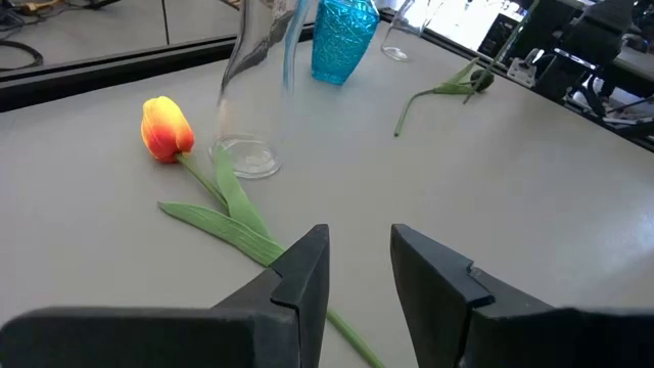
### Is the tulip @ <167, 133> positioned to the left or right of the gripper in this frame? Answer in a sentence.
The tulip @ <167, 133> is positioned to the gripper's left.

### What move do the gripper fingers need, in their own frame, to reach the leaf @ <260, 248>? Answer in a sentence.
The move that takes the tool tip to the leaf @ <260, 248>, in its own frame, is 53 millimeters left, 50 millimeters down and 82 millimeters forward.

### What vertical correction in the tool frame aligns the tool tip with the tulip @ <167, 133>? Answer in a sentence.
The gripper's vertical error to the tulip @ <167, 133>, expressed in its own frame, is 13 millimeters up.

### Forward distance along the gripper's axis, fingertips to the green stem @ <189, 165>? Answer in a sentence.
The forward distance from the fingertips along the tool axis to the green stem @ <189, 165> is 131 millimeters.

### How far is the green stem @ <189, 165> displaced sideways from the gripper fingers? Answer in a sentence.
The left/right displacement of the green stem @ <189, 165> relative to the tool tip is 111 millimeters left.

